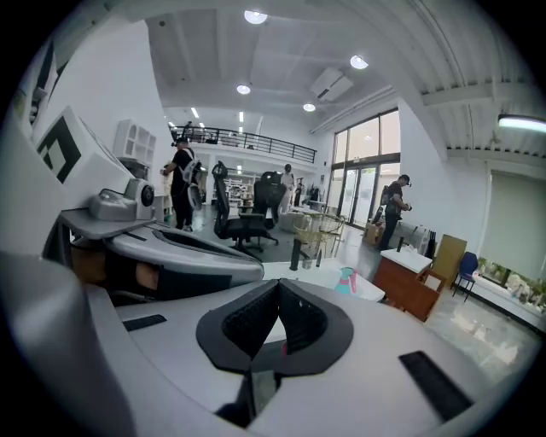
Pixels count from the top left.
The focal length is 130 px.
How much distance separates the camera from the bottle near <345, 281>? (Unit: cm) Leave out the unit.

34.9

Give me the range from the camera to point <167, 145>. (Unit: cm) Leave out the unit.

262.1

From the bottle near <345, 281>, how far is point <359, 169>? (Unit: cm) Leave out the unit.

503.6

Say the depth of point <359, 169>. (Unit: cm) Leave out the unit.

406.8

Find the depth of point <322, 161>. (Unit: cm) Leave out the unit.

586.2

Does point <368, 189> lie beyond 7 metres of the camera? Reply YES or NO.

NO

